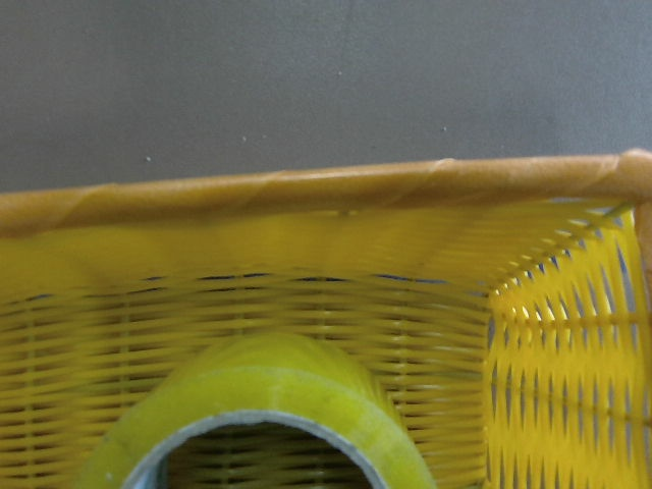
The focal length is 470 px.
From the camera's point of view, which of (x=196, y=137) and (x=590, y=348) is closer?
(x=590, y=348)

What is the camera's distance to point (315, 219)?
0.423ft

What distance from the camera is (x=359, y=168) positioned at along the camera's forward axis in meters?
0.121

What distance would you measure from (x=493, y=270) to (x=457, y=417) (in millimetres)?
59

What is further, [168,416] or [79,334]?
[79,334]

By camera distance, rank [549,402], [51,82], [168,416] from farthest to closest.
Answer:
[51,82] > [549,402] > [168,416]

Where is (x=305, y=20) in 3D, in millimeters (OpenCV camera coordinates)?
(-9, -89, 188)

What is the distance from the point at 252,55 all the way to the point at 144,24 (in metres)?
0.044

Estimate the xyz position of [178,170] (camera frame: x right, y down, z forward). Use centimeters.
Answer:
(-5.9, -2.9, 18.7)

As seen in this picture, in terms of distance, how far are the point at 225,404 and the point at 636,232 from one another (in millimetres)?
123

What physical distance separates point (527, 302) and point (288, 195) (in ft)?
0.323

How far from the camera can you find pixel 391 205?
0.124 metres

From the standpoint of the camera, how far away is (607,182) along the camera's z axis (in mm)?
124

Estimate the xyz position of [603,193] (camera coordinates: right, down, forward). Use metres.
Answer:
(0.074, -0.013, 0.126)

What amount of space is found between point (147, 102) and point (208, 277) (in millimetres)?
75

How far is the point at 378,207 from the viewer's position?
0.407 ft

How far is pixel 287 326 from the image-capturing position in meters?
0.177

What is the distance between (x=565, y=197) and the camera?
0.415ft

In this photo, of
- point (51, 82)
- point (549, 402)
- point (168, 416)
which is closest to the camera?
point (168, 416)

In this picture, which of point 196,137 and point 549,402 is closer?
point 549,402

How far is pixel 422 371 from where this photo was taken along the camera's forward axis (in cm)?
17.9

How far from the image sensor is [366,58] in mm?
189
